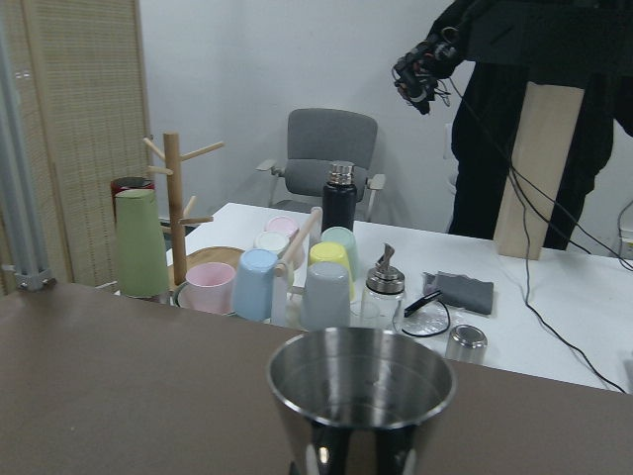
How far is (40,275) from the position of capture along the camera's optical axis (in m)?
0.618

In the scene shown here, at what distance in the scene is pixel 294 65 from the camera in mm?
2269

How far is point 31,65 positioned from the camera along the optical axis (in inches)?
50.18

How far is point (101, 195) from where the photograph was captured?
1.643 m

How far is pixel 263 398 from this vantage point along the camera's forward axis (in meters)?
0.477

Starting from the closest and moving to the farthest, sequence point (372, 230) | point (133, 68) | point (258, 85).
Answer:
point (372, 230) → point (133, 68) → point (258, 85)

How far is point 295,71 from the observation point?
2279mm

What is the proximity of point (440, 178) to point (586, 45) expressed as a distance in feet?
4.728

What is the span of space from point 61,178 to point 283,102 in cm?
120.7

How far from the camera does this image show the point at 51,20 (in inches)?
51.78

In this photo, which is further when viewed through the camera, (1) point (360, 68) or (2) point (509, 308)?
(1) point (360, 68)

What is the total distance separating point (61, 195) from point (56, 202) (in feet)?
0.088

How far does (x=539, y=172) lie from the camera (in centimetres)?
101.9

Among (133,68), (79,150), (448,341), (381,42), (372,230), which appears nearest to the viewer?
(448,341)

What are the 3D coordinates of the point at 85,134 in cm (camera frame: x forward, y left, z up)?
(151.2, 76.2, 34.9)

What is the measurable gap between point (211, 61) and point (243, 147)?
1.505 feet

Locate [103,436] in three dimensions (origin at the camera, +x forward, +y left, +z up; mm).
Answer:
(418, 195, -179)

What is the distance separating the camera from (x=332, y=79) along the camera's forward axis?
225.6 centimetres

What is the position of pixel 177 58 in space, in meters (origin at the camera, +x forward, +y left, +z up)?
(2.379, 0.721, 0.938)

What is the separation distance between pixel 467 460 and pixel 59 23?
153.0 cm

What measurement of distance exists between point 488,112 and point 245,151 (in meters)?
1.547

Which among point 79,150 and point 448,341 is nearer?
point 448,341

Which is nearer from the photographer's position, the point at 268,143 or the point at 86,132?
the point at 86,132
